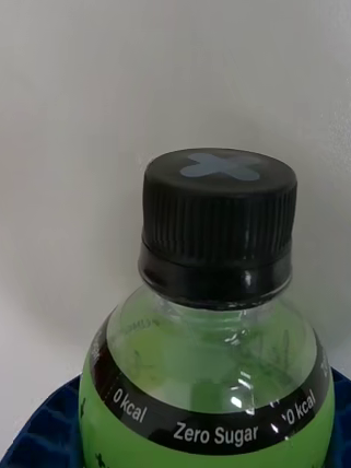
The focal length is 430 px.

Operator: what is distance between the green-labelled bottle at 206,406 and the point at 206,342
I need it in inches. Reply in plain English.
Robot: Measured in 3D, the distance from the green-labelled bottle at 206,406 to the point at 206,342 is 0.6 inches.
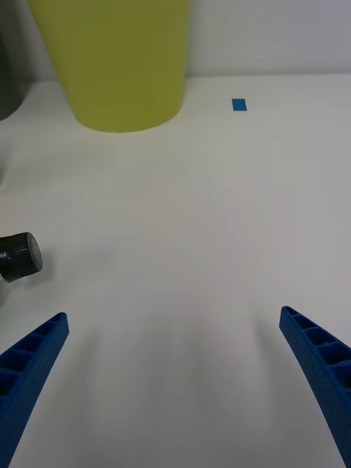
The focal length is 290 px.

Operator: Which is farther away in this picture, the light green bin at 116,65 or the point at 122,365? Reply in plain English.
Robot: Ranking the light green bin at 116,65 and the point at 122,365 by depth, the farther comes out as the light green bin at 116,65.
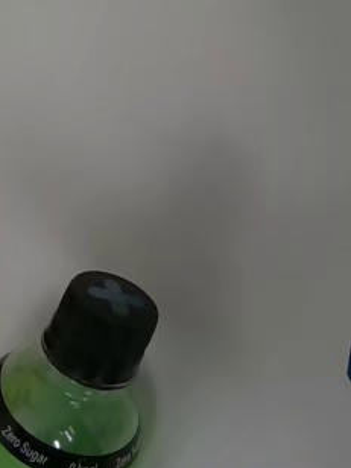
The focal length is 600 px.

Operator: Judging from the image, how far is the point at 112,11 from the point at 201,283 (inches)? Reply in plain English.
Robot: Measured point to point, the point at 112,11 and the point at 201,283 are 3.9 inches apart.
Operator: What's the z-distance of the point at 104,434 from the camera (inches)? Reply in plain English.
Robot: Relative to the camera, the point at 104,434 sits at a depth of 7.3 inches.
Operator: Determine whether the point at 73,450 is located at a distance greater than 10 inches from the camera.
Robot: no
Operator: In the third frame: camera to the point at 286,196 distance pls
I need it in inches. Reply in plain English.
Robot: The point at 286,196 lies at roughly 7.4 inches from the camera.
